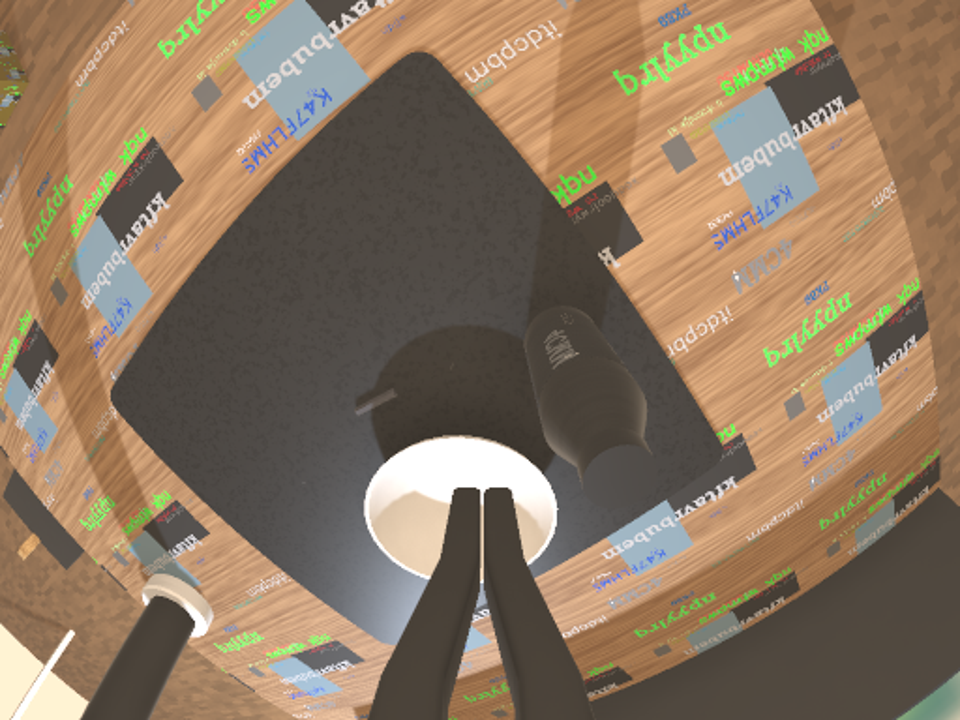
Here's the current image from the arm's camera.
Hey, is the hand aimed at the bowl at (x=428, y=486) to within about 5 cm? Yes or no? No
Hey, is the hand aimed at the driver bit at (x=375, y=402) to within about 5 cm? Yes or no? No
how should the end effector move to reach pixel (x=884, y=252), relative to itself Right: 33.0 cm, up: 7.5 cm and forward: 18.1 cm
